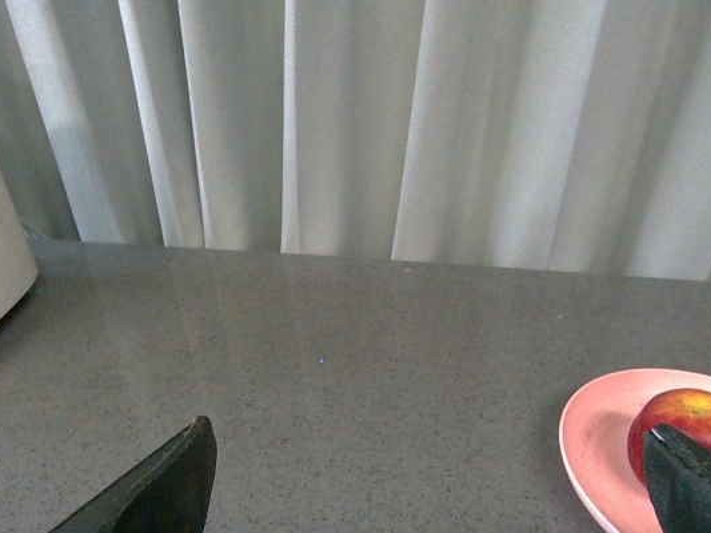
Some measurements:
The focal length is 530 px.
What's the spacing between the jaw tips and the apple at pixel (698, 420)? (in cm)

about 32.9 cm

